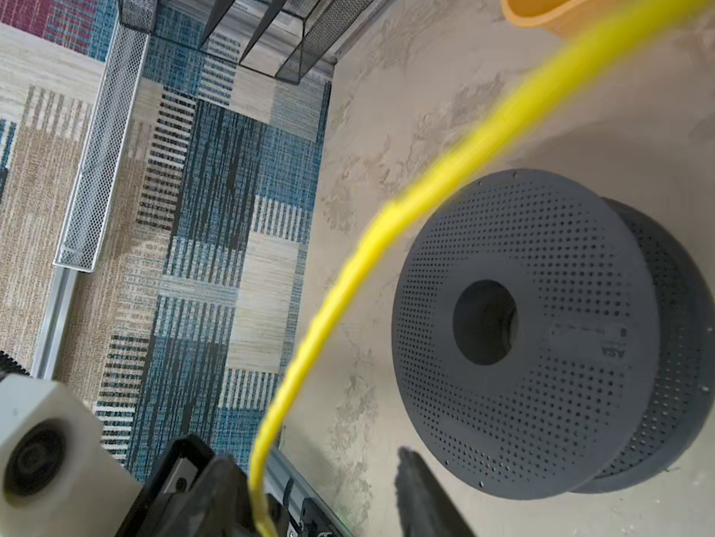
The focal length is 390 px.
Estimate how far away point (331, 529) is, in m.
0.49
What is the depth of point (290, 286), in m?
0.81
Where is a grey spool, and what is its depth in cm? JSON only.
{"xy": [526, 327], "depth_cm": 23.6}
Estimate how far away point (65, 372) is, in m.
0.63
